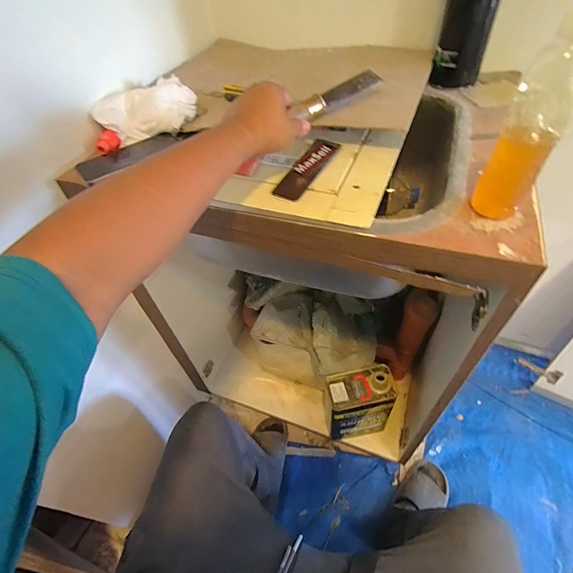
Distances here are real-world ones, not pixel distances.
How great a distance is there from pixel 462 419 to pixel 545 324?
0.407m

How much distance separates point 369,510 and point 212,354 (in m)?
0.642

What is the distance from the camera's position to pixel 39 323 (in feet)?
0.699

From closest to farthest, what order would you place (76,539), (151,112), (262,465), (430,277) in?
(430,277) < (151,112) < (262,465) < (76,539)

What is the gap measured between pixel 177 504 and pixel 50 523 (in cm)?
63.8

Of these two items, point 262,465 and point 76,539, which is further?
point 76,539

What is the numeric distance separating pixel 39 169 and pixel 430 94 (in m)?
0.678

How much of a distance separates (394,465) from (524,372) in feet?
1.860

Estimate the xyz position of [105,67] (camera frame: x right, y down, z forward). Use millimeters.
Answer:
(-295, -356, 534)

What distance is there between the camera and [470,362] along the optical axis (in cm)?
47.3

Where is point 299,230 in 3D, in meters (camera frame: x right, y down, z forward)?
(0.017, -0.070, 0.416)

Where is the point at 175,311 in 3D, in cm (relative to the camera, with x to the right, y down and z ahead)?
(-30.6, 7.0, 90.6)

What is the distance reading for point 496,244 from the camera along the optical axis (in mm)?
353

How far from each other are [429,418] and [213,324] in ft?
2.201

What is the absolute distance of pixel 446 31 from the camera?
1.897 feet

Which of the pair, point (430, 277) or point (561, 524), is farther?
point (561, 524)

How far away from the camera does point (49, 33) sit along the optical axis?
39.3 cm

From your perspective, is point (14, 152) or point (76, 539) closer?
point (14, 152)

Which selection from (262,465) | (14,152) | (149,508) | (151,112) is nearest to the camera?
(14,152)

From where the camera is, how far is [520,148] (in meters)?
0.322

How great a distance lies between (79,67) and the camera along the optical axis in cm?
47.8

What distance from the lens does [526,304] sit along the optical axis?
1050mm

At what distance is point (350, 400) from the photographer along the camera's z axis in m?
0.771
